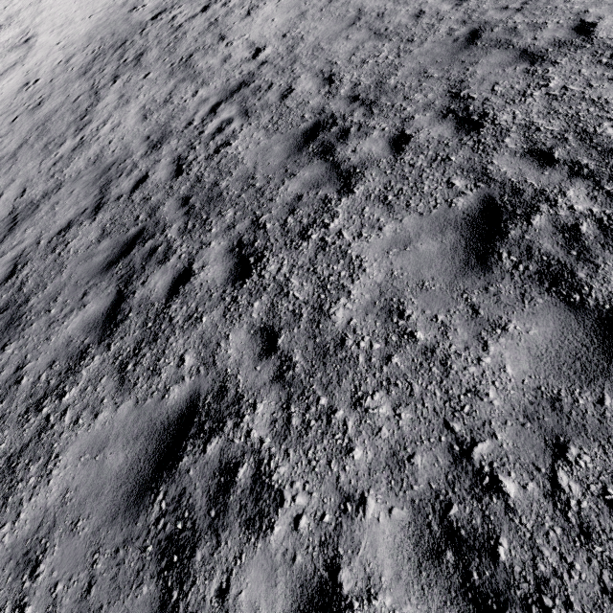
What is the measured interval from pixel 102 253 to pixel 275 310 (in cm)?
428

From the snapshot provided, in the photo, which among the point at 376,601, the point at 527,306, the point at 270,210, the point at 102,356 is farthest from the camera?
the point at 270,210

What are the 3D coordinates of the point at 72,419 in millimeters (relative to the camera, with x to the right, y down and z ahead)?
(-2791, 1341, 3652)

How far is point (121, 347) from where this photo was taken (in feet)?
13.6

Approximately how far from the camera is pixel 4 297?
6.07 m

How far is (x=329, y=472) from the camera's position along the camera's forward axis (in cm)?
250

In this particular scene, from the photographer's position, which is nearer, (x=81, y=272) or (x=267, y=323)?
(x=267, y=323)

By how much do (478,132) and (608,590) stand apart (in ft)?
16.7

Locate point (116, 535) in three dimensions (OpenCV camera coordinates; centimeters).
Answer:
(-168, 203, 271)

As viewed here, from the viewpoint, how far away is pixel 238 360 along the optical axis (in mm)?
3420

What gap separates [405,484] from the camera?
7.54ft

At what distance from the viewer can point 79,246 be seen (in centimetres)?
634

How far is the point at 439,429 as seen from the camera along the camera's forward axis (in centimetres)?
245

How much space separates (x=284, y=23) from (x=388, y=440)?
13.0m

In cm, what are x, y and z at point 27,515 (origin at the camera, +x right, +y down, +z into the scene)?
(-280, 210, 308)

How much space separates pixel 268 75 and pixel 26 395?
9.13 metres

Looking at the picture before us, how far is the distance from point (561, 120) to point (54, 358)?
786cm

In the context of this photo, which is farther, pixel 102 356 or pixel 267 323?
pixel 102 356

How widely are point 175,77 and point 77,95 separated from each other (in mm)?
4733

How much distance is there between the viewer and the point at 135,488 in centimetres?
291

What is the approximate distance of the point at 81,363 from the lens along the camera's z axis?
165 inches

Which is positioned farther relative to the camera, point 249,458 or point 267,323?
point 267,323

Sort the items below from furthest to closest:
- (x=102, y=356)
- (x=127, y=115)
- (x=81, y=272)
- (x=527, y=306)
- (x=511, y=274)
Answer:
(x=127, y=115)
(x=81, y=272)
(x=102, y=356)
(x=511, y=274)
(x=527, y=306)
